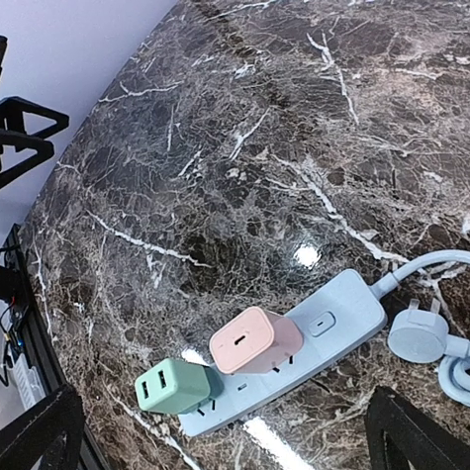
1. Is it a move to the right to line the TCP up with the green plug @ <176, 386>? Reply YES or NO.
NO
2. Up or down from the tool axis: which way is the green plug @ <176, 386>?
down
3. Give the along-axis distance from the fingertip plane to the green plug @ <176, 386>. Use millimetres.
76 millimetres
